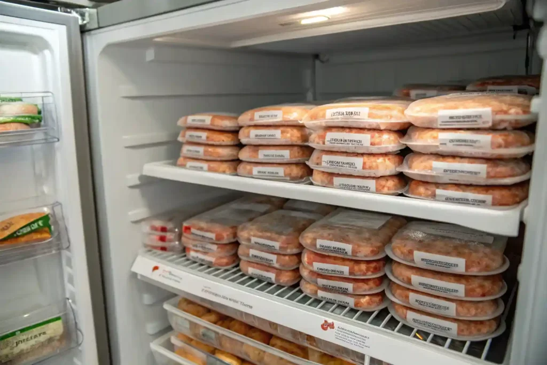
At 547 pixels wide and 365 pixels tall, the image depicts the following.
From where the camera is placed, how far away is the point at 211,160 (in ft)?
3.76

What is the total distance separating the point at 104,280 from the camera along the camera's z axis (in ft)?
4.07

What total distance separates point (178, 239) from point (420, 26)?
90cm

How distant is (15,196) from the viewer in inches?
43.2

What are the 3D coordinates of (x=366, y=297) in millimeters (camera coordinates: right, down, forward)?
(205, 254, 922)

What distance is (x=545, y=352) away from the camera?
25.9 inches

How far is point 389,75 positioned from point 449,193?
0.85 metres

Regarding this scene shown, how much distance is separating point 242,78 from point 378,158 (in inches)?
31.9

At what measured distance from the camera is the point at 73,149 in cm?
109

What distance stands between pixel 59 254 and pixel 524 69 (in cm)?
143

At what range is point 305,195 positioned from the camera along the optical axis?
0.90 m

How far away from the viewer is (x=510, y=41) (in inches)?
48.2

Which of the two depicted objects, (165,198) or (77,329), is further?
(165,198)

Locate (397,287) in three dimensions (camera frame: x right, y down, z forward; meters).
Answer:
(0.26, 0.22, 0.88)

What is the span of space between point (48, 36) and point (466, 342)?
1.16m

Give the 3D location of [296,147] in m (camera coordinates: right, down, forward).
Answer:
(0.05, -0.08, 1.01)

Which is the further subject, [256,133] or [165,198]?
[165,198]

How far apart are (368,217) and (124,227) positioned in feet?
2.32

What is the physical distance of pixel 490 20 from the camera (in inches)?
40.0

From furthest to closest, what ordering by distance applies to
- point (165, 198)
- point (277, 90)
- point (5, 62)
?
point (277, 90) > point (165, 198) > point (5, 62)

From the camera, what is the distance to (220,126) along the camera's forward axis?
113cm

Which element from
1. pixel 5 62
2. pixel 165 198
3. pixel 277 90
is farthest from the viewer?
pixel 277 90

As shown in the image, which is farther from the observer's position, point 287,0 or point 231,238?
point 231,238
